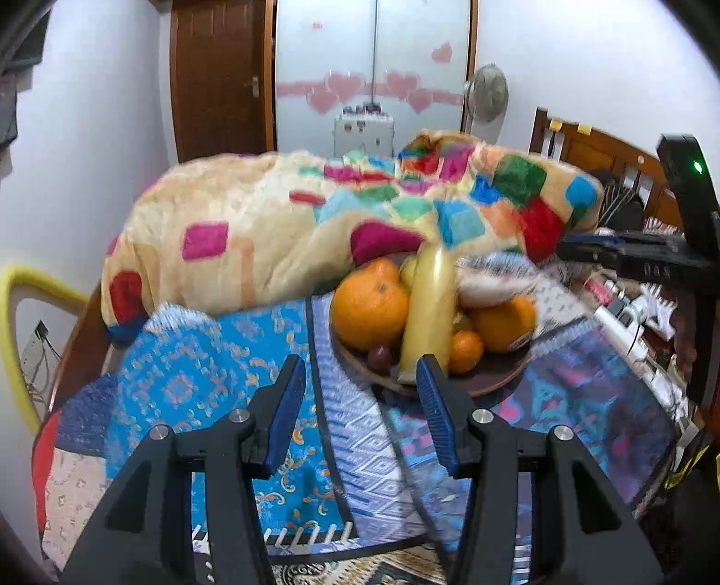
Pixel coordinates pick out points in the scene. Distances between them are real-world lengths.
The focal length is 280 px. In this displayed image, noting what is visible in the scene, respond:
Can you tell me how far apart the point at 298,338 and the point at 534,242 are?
56.6 centimetres

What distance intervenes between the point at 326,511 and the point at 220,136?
106.29 inches

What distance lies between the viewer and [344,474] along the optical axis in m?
0.154

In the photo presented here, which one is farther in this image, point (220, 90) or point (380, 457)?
point (220, 90)

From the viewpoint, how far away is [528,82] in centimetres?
116.6

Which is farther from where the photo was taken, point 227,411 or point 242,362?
point 242,362

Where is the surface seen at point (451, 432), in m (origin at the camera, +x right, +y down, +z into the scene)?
(0.027, 0.041, 0.073)

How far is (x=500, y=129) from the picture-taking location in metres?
1.580

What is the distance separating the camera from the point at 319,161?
2.853ft

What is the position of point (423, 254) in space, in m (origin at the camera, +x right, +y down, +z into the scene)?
(0.051, -0.030, 0.220)

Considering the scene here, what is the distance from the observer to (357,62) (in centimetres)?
146.8

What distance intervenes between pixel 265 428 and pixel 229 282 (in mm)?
399

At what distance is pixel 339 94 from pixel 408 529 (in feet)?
6.940

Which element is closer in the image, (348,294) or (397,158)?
(348,294)

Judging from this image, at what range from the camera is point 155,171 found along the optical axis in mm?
1710

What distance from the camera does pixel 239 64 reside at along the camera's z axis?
1.638 meters

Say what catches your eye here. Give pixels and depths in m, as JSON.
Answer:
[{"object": "brown plate", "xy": [495, 378], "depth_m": 0.195}, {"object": "bulky colourful quilt", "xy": [315, 233], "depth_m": 0.455}, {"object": "fan", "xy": [488, 92], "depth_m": 1.290}, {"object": "banana", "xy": [428, 306], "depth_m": 0.193}]

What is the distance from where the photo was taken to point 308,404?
0.203 metres
